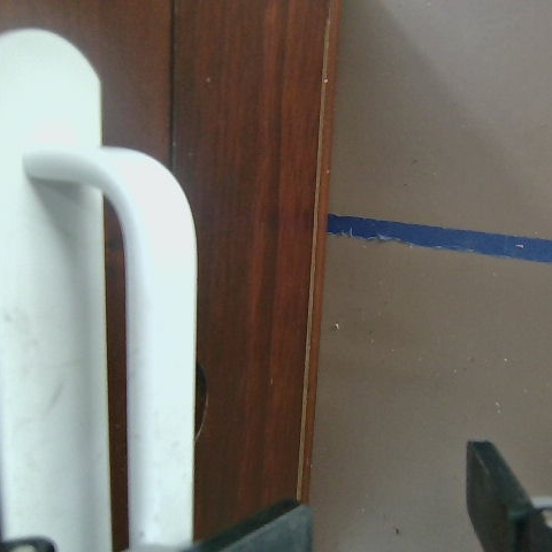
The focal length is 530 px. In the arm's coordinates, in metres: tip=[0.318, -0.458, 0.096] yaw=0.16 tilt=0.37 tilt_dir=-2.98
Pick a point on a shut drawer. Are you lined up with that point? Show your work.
Shut drawer: at (246, 230)
Going straight down, the gripper lands at: (442, 379)
Gap right in the picture ≈ -0.057 m
Gap up in the picture ≈ 0.072 m
Picture right, in the arm's axes = (cos(yaw), sin(yaw)) = (cos(0.16), sin(0.16)) = (0.987, 0.159)
Picture up, in the arm's axes = (-sin(yaw), cos(yaw)) = (-0.159, 0.987)
Move = gap right · picture right + gap up · picture up = -0.057 · (0.987, 0.159) + 0.072 · (-0.159, 0.987) = (-0.068, 0.062) m
Target = tip + move = (0.318, -0.458) + (-0.068, 0.062) = (0.250, -0.396) m
Length of the move = √((-0.068)² + 0.062²) = 0.092 m
Lined up (within 0.02 m)? 0.092 ≥ 0.02, so no
